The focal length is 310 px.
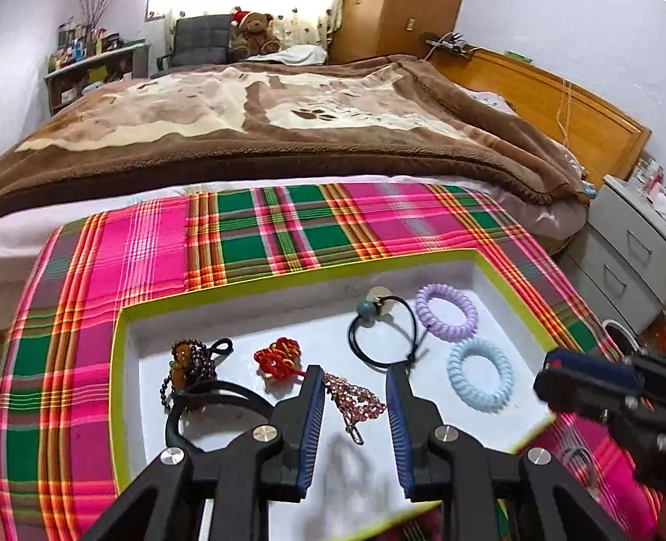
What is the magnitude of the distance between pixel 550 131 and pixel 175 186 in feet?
4.72

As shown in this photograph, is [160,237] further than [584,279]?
No

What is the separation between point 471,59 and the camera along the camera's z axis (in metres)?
1.38

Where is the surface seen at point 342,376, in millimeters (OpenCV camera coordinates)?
(5, 65, 182)

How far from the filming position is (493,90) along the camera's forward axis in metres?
1.29

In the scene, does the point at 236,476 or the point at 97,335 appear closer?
the point at 236,476

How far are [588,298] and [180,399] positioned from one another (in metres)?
1.07

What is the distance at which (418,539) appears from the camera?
113 mm

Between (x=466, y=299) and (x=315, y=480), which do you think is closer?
(x=315, y=480)

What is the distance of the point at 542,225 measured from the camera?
645 millimetres

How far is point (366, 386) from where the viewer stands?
0.18 m

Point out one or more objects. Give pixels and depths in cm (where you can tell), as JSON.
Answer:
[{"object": "black wristband", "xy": [206, 408]}, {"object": "teal bead", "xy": [367, 310], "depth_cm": 21.2}, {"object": "pale blue spiral hair tie", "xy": [480, 373]}, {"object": "pink rhinestone hair clip", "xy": [352, 400], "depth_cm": 13.4}, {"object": "red knot charm", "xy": [278, 358], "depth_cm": 16.8}, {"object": "dark beaded charm", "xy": [188, 360], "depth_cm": 15.3}]

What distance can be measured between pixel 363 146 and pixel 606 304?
85.9 centimetres

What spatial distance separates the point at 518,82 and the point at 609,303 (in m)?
1.16

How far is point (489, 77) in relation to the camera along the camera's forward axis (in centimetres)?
130.2

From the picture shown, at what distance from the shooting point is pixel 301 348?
193 mm

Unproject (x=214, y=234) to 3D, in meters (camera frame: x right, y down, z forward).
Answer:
(-0.106, -0.033, 0.265)

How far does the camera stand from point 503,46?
1.20 meters
